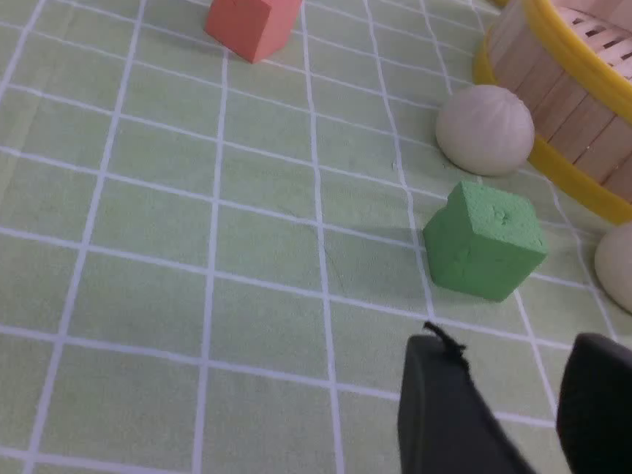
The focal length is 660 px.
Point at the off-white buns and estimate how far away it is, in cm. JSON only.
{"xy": [483, 131], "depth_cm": 34.1}
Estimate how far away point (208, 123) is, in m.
0.31
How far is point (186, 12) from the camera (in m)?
0.37
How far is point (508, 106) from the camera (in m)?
0.34
